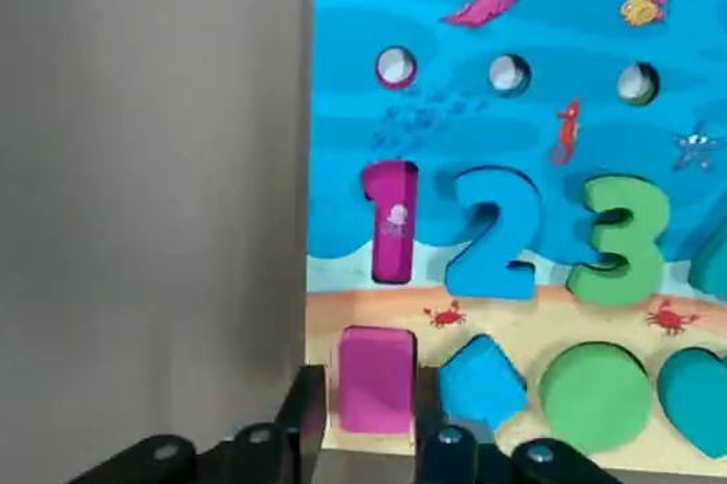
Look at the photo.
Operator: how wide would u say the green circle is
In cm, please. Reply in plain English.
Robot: That'd be about 3.6 centimetres.
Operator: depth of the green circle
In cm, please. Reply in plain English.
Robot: Its depth is about 17.5 centimetres.
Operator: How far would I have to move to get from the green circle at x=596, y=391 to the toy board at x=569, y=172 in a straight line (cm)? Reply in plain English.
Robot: I'd say 7.4 centimetres.
